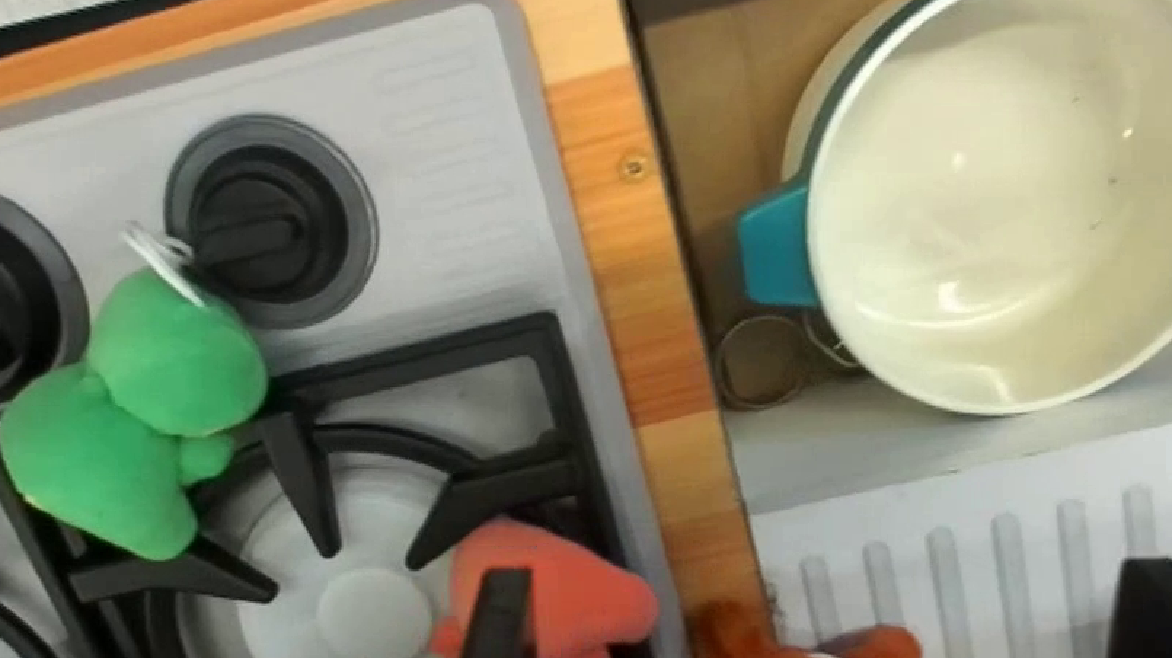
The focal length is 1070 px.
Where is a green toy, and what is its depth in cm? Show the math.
Pixel: (120, 419)
Edge pixels: (67, 523), (214, 299)
Span in pixels = sqrt((214 - 67)**2 + (523 - 299)**2) = 268 px
Physical span ~ 5.9 cm
Distance from the camera = focal length * physical span / span in pixels = 1070 * 5.9 / 268 = 23.6 cm
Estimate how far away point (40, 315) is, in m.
0.251
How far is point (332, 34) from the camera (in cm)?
24.1
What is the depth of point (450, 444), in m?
0.263
